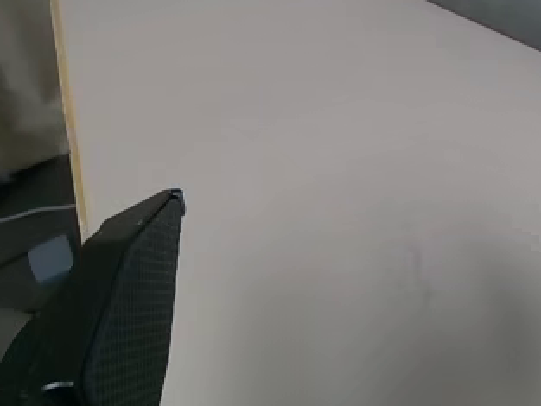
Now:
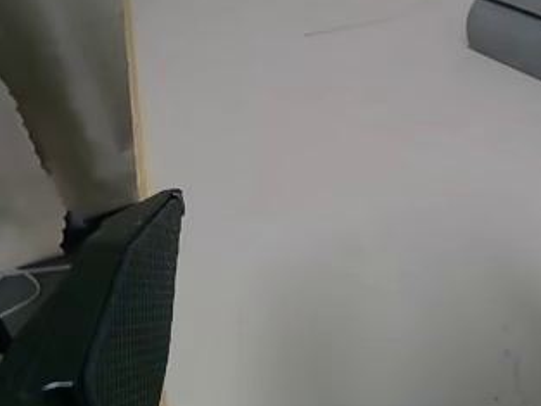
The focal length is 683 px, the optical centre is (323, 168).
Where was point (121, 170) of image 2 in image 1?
[47, 121]
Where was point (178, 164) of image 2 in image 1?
[105, 92]
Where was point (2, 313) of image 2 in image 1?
out of view
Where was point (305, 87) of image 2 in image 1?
[226, 17]
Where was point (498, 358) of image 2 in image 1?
[403, 250]
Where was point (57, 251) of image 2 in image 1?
out of view
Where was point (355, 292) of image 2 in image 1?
[275, 200]
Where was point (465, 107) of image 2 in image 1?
[377, 34]
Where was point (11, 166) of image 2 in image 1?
out of view
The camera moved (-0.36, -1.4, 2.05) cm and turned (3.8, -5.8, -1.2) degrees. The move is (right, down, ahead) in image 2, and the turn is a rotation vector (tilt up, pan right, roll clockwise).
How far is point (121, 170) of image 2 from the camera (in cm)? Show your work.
Same point in image 1: (47, 121)
Lens distortion: small
With the camera's turn undone = (47, 121) rotated by (-3.8, 5.8, 1.2) degrees = (126, 162)
Disparity in y = 162 - 170 = -8 px, too small to triangulate
Depth ≈ 132.7 cm
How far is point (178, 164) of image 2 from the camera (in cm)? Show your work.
Same point in image 1: (105, 92)
Lens distortion: small
With the camera's turn undone = (105, 92) rotated by (-3.8, 5.8, 1.2) degrees = (181, 135)
Disparity in y = 135 - 164 = -29 px
Pixels from centre = 135 - 168 = -33 px
Depth = (focal length · move down - pixels from centre · move ahead) / disparity = (683 · (-1.4) - (-33) · 2.05) / (-29) = (-956.2 - (-67.65)) / (-29) = -888.55 / (-29) = 30.6 cm
